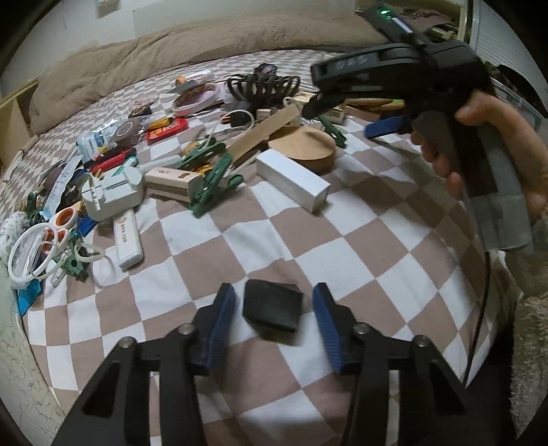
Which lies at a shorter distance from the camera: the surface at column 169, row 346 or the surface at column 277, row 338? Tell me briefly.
The surface at column 169, row 346 is nearer the lens.
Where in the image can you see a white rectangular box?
column 291, row 179
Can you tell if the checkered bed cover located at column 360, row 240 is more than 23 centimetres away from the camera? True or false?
False
